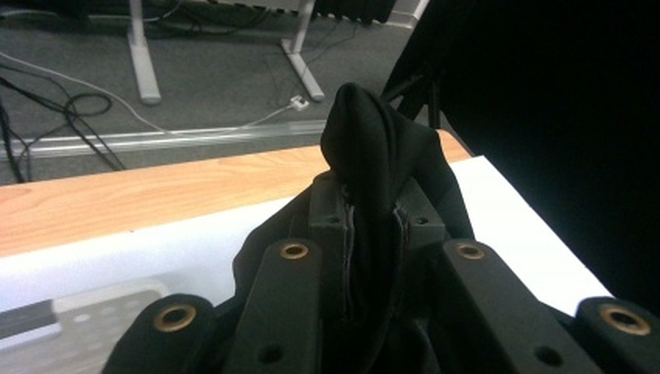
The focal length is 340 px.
Q: hey which is further back, the pale wooden strip @ (156, 190) or the soft cloth garment @ (374, 147)
Tell me briefly.
A: Probably the pale wooden strip.
Q: Next: the surface at (89, 91) or the surface at (365, 36), which is closer to the camera? Tell me briefly.
A: The surface at (89, 91), it seems.
Q: Could you estimate how far the surface at (369, 298) is from the camera? Tell me briefly.
A: Estimated at 8.5 centimetres.
Q: Compute the depth of the surface at (256, 184) in camera coordinates. Tell me briefly.
A: Roughly 45.5 centimetres.
Q: From the camera's point of view, is the surface at (469, 42) or the surface at (408, 223) farther away? Answer in a sentence.
A: That would be the surface at (469, 42).
